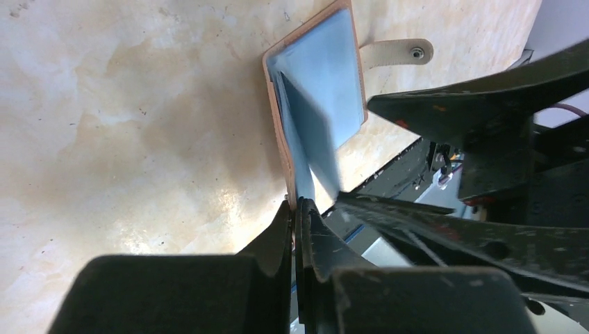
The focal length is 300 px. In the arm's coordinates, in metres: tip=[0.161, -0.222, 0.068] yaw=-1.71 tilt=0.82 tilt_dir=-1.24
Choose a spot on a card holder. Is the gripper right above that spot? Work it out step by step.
Card holder: pixel (313, 62)
Spot straight below the gripper: (234, 164)
Offset right in the image: about 0.060 m
Offset up in the image: about 0.053 m
Image right, in the arm's axes = (cos(yaw), sin(yaw)) = (cos(-1.71), sin(-1.71)) = (-0.139, -0.990)
Image up, in the arm's axes = (-sin(yaw), cos(yaw)) = (0.990, -0.139)
Move = offset right * image right + offset up * image up = 0.060 * (-0.139, -0.990) + 0.053 * (0.990, -0.139) = (0.044, -0.067) m
Goal = tip + move = (0.161, -0.222) + (0.044, -0.067) = (0.205, -0.289) m
Distance to move = sqrt(0.044^2 + (-0.067)^2) = 0.080 m
Lined up (within 0.02 m)? 0.080 >= 0.02, so no
